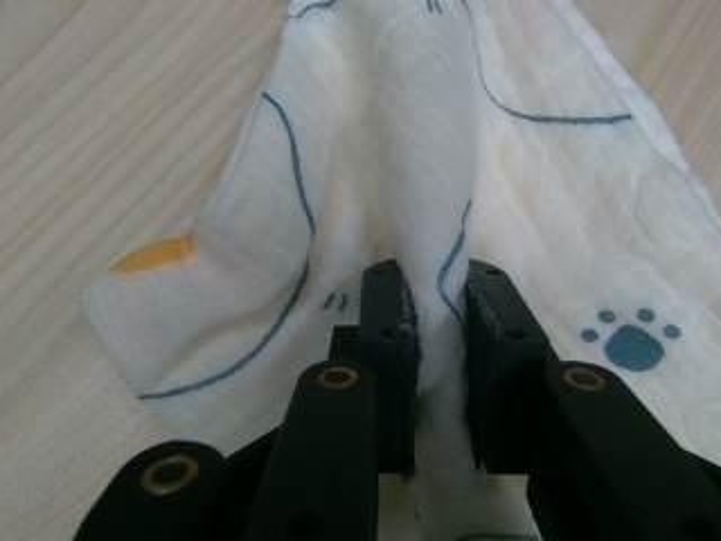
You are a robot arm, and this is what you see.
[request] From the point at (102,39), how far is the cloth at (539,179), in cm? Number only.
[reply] 12.6
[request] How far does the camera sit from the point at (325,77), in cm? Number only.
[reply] 9.6
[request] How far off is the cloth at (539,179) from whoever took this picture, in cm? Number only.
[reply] 9.1
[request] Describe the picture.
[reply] A black gripper is over a white cloth with blue lines, a blue paw print and an orange patch, lying on a light wood-grain surface.
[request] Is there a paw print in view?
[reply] Yes, there is a blue paw print on the right.
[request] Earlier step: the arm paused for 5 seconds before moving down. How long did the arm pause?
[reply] 5 seconds
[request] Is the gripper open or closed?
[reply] It is mostly closed, with a fold of fabric between its jaws.
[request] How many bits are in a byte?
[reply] Eight bits
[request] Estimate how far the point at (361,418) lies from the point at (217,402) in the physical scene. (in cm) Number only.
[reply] 3.6
